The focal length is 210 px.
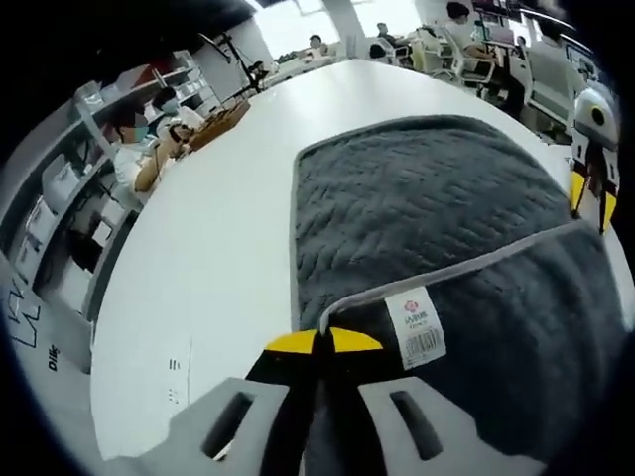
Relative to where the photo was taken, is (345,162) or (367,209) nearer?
(367,209)

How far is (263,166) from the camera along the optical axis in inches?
14.32

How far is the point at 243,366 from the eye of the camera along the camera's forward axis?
0.507ft

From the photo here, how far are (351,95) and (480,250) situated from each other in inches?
20.49

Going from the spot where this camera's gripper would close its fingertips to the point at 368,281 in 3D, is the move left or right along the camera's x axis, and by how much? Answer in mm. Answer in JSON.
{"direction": "right", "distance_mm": 40}

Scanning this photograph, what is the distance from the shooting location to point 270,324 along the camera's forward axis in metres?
0.17

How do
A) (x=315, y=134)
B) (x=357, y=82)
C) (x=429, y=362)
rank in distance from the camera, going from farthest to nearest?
(x=357, y=82) > (x=315, y=134) > (x=429, y=362)

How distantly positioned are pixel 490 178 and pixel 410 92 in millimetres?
361

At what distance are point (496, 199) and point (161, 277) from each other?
19.22 inches

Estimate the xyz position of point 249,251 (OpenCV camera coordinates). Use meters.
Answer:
(-0.085, 0.017, 0.239)

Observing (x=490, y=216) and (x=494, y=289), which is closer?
(x=494, y=289)

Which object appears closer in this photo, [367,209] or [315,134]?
[367,209]

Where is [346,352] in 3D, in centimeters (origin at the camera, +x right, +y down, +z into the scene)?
(1.1, 5.1, 8.3)

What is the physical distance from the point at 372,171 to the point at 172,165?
3.961 ft

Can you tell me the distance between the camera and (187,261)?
28.0 centimetres

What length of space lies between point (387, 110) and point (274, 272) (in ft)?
1.20

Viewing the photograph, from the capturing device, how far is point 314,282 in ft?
0.58

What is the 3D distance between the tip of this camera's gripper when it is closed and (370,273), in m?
0.06

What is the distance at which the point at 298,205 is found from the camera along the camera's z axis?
0.792ft

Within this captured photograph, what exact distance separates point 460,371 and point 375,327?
2.78 inches

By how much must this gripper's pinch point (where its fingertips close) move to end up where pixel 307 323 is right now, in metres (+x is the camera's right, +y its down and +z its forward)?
(-0.009, 0.018, 0.032)

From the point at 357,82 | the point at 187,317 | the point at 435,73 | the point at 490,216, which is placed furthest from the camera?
the point at 435,73

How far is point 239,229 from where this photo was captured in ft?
0.89

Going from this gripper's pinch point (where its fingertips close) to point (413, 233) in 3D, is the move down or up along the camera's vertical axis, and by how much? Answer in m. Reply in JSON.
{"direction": "up", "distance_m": 0.054}

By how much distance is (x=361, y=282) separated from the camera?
161 millimetres

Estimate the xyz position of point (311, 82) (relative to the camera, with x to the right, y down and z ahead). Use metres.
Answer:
(-0.049, -0.745, 0.814)

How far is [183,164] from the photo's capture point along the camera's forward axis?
0.76 meters
